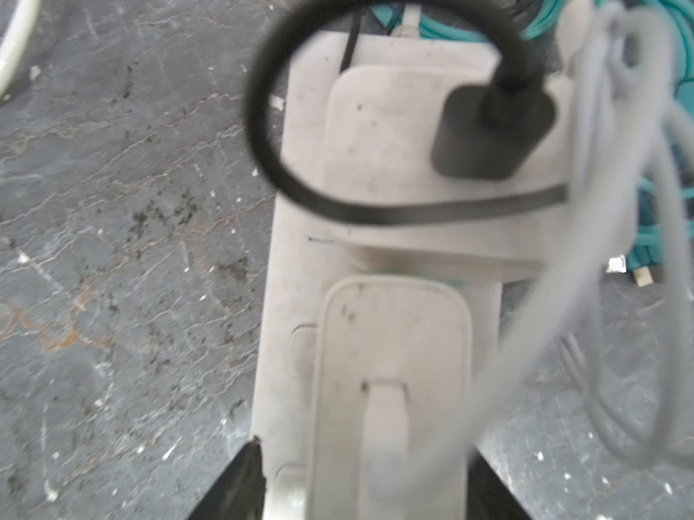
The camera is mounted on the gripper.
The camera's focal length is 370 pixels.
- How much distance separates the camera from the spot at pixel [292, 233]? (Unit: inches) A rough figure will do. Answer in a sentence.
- Its depth is about 5 inches.
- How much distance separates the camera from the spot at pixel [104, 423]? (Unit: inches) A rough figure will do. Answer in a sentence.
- Its depth is about 6 inches.
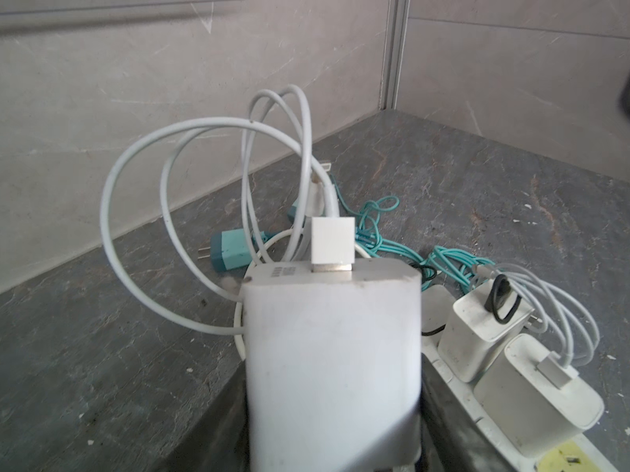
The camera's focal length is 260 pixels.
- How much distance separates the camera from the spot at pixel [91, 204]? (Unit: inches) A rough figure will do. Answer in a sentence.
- Its depth is about 14 inches.
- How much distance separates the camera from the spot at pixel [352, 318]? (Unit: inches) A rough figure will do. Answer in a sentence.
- Its depth is about 3 inches.
